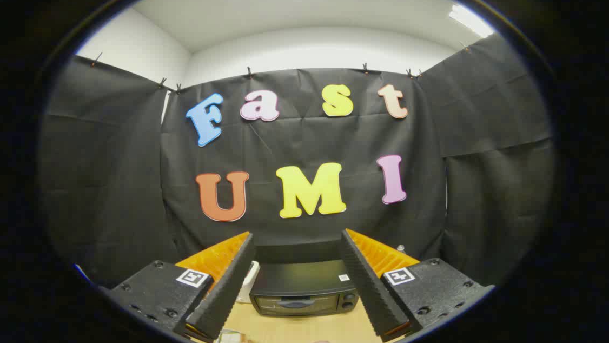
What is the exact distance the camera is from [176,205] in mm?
790

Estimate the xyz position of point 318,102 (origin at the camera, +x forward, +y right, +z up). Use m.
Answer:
(1.016, 0.094, 0.496)

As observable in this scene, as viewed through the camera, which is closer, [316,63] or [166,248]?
[166,248]

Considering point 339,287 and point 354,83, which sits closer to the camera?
point 339,287

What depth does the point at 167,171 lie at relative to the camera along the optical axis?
795mm

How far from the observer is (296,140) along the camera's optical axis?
960 millimetres

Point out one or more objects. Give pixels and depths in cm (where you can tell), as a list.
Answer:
- table [320,327]
- toaster oven [301,292]: 44.1 cm

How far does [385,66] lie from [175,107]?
1.832 metres

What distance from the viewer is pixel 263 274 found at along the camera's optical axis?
558 mm

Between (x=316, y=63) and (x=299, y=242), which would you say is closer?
(x=299, y=242)

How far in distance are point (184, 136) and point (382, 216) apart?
1.328m

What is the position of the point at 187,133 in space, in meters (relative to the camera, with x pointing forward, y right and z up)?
(0.894, -0.734, 0.269)

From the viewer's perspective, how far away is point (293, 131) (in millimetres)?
967

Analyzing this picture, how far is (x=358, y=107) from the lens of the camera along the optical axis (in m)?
1.040

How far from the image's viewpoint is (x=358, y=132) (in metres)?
1.003

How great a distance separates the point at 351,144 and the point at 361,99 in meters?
0.410

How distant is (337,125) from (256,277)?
38.98 inches

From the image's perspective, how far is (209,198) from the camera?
0.842 meters
